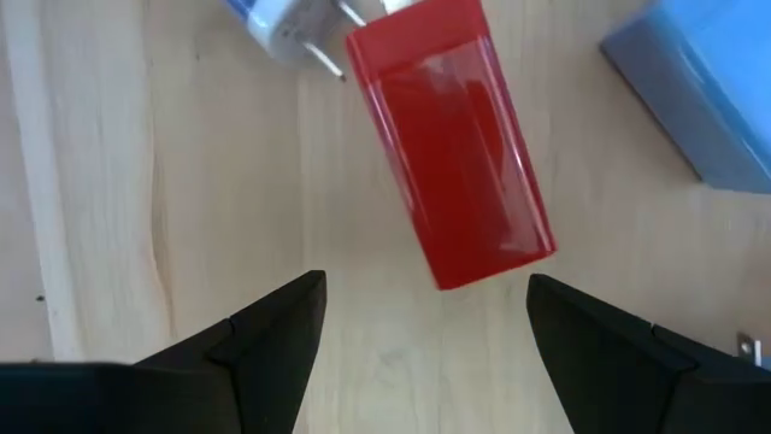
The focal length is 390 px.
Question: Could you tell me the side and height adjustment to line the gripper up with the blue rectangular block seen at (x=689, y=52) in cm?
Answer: 5.6 centimetres right, 6.1 centimetres up

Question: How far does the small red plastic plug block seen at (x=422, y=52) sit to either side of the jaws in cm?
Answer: 0.4 centimetres left

